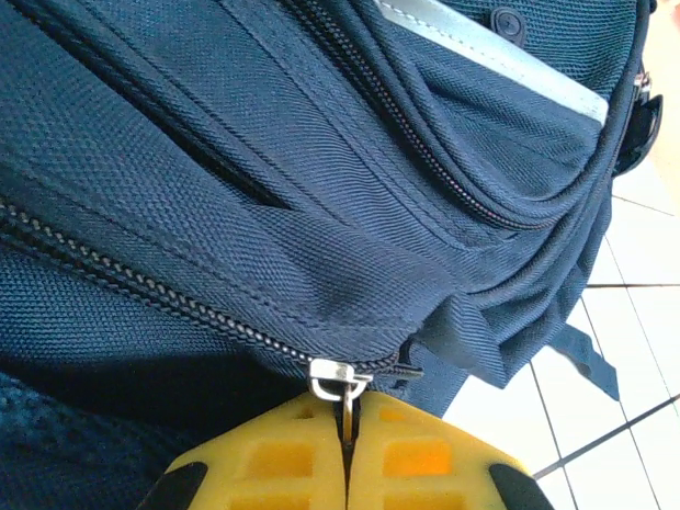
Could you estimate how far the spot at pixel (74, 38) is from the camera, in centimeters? 7.2 cm
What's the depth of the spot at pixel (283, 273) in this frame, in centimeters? 8.3 cm
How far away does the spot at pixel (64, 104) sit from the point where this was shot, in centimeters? 6.8 cm
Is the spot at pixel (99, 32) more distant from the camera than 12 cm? no
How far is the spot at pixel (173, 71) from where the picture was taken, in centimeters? 7.9 cm
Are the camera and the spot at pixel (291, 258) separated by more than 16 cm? no
